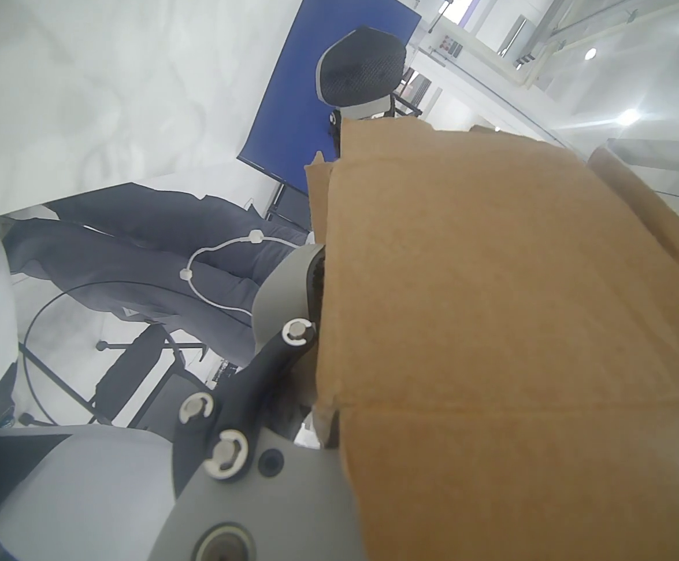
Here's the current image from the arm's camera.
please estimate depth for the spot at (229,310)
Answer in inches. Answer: 29.4 inches
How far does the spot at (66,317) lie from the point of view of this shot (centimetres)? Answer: 122.1 centimetres
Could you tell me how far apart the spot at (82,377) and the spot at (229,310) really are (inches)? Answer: 58.2 inches
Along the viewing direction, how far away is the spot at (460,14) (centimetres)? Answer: 460.8 centimetres
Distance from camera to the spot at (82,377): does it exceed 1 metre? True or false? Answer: true
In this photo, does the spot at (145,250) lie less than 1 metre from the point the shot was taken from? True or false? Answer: true
